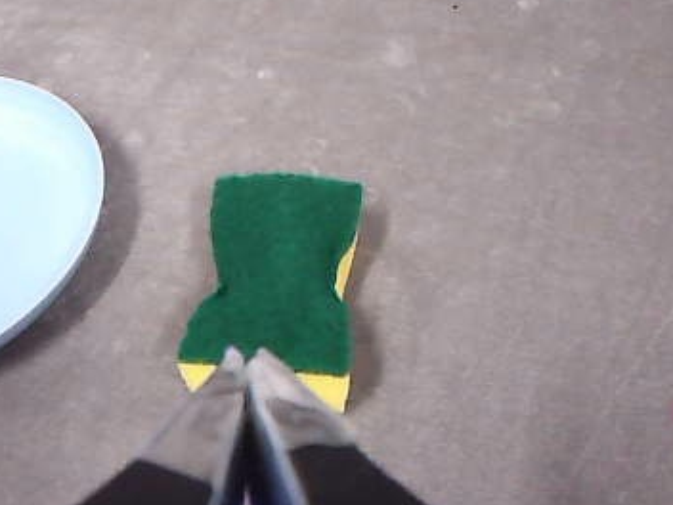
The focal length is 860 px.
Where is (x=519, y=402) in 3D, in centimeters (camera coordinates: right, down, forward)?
(7.0, 5.8, 34.9)

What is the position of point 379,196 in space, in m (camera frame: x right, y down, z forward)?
(0.021, -0.027, 0.420)

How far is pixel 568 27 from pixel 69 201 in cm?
29.2

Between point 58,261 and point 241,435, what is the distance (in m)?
0.299

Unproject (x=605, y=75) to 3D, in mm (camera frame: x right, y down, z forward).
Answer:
(140, -94, 468)

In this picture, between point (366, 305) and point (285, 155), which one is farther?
point (285, 155)

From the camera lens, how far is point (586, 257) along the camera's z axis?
0.393 meters

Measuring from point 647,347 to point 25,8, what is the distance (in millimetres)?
410

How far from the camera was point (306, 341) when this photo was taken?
1.081ft

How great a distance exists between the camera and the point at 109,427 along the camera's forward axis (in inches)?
13.59

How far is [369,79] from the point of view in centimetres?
47.5

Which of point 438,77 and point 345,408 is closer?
point 345,408

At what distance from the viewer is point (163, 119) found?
0.461 meters

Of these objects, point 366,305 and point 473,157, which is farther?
point 473,157

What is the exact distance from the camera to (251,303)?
0.342 meters

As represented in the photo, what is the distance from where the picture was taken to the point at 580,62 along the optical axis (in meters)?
0.476

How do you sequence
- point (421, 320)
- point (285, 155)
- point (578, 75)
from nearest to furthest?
point (421, 320), point (285, 155), point (578, 75)

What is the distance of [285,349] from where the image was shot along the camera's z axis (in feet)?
1.075

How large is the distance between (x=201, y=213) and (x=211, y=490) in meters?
0.334

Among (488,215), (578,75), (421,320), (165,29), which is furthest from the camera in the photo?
(165,29)

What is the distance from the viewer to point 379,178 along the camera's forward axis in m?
0.427

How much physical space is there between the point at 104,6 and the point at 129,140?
128 millimetres

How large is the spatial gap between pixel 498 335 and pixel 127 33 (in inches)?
11.49
